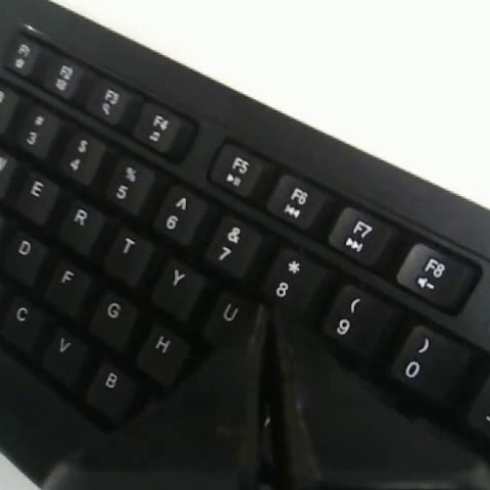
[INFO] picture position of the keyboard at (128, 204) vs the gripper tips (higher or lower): higher
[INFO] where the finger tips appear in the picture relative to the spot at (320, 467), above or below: above
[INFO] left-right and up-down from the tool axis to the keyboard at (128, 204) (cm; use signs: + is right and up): -4.2, 2.6
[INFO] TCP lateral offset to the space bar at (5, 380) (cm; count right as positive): -8.6
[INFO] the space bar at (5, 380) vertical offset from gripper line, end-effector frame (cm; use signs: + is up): -3.4
